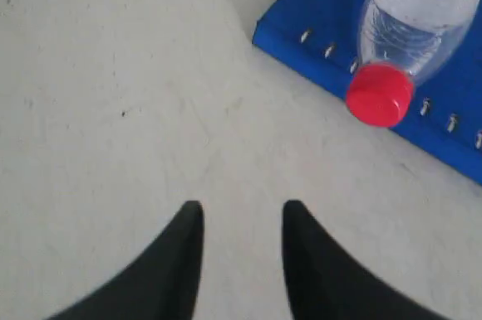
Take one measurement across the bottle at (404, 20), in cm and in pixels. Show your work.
Real size: about 6.5 cm
Opposite edges: (363, 6), (461, 41)
Size in the image = sqrt((461 - 363)^2 + (41 - 6)^2) = 104 px
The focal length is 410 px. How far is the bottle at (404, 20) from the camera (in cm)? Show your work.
Depth = focal length * real size / size in the image = 410 * 6.5 / 104 = 25.6 cm
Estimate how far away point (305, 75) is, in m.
0.284
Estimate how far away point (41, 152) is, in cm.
24.3
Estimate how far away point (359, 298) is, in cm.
7.0
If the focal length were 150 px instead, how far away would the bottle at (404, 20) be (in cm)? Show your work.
Depth = focal length * real size / size in the image = 150 * 6.5 / 104 = 9.4 cm
